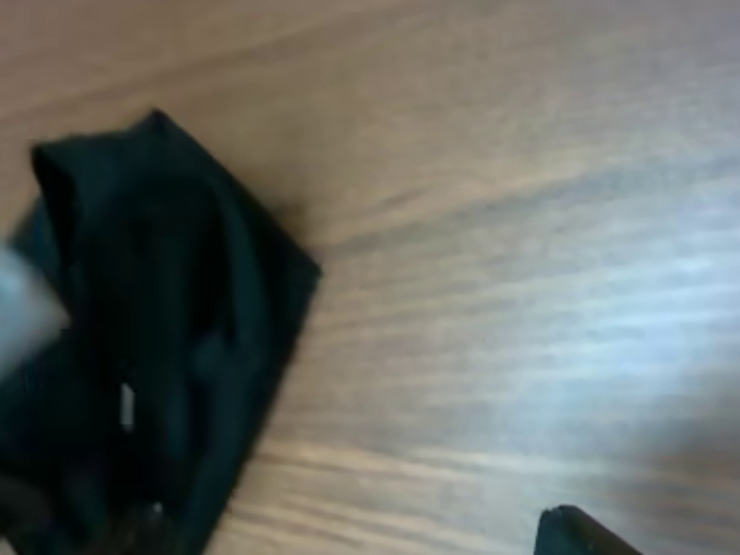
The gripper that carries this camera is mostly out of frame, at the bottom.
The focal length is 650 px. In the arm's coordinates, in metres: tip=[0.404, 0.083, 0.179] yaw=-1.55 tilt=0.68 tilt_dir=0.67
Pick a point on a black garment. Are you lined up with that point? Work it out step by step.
Black garment: pixel (175, 268)
Spot straight below the gripper: (554, 428)
Gap right in the picture ≈ -0.158 m
Gap up in the picture ≈ 0.068 m
Picture right, in the arm's axes = (cos(yaw), sin(yaw)) = (cos(-1.55), sin(-1.55)) = (0.021, -1.000)
Picture up, in the arm's axes = (-sin(yaw), cos(yaw)) = (1.000, 0.021)
Move = gap right * picture right + gap up * picture up = -0.158 * (0.021, -1.000) + 0.068 * (1.000, 0.021) = (0.065, 0.159) m
Goal = tip + move = (0.404, 0.083) + (0.065, 0.159) = (0.469, 0.242) m
Length of the move = sqrt(0.065^2 + 0.159^2) = 0.172 m
Lined up (within 0.02 m)? 0.172 >= 0.02, so no
